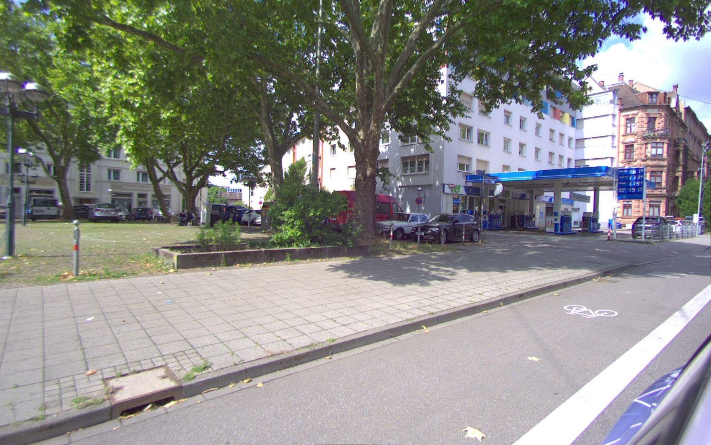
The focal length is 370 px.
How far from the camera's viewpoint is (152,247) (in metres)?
11.1

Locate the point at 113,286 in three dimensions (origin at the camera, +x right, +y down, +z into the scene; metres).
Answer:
(-4.01, 1.11, 6.21)

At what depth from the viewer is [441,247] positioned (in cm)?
1424

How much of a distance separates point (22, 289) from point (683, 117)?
7273 centimetres

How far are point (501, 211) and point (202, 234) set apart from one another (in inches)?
1309

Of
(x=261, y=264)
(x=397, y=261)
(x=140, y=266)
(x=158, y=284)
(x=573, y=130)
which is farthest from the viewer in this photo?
(x=573, y=130)

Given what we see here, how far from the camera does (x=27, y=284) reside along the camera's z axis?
606 cm

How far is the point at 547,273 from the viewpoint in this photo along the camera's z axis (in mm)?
9413

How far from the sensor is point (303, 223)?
11.3m

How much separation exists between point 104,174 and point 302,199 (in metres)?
51.2

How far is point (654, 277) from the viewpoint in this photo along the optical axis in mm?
10093

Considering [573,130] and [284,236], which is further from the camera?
[573,130]

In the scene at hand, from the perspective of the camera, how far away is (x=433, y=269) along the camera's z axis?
919cm

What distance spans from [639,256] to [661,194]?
41.7 meters

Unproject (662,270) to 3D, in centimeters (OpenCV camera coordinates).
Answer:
(991, 159, 1168)

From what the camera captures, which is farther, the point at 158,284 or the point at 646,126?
the point at 646,126

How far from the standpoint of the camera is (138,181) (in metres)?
53.8

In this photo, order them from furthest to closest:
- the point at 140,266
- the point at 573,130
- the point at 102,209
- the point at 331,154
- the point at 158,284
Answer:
1. the point at 573,130
2. the point at 331,154
3. the point at 102,209
4. the point at 140,266
5. the point at 158,284

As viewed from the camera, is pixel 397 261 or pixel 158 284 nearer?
pixel 158 284

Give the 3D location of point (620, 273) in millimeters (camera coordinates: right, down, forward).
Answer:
(7876, 1552, 10748)

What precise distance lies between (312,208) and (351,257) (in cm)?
174

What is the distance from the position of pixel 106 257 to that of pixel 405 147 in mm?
29079

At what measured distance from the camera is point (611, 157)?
160 feet
